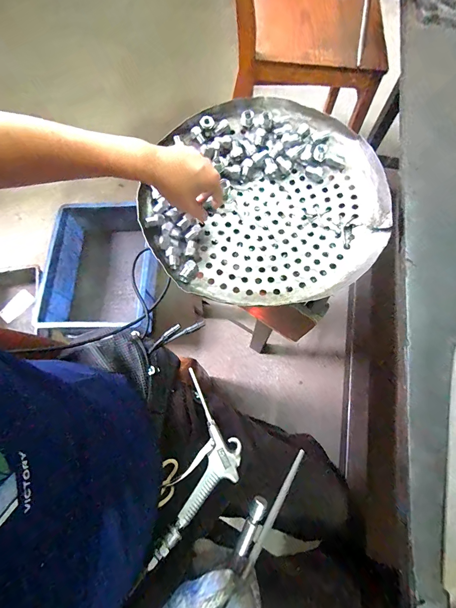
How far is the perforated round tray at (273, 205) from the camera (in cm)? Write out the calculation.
Edges: (137, 201), (391, 201)
Real size: about 41.6 cm
Apparent size = 391 - 137 = 254 px
Focal length: about 310 px
Distance from the camera = focal length * real size / apparent size = 310 * 41.6 / 254 = 50.8 cm
